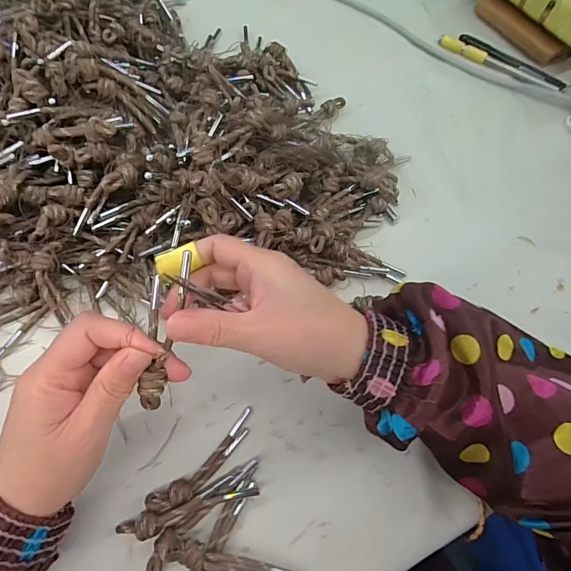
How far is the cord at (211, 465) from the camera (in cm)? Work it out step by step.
Endpoints: (145, 507), (251, 412)
Actual span ~ 10.1 cm
Span in pixels = sqrt((251 - 145)**2 + (507 - 412)**2) = 142 px
Focal length ~ 400 px
Distance = focal length * actual span / span in pixels = 400 * 10.1 / 142 = 28.5 cm
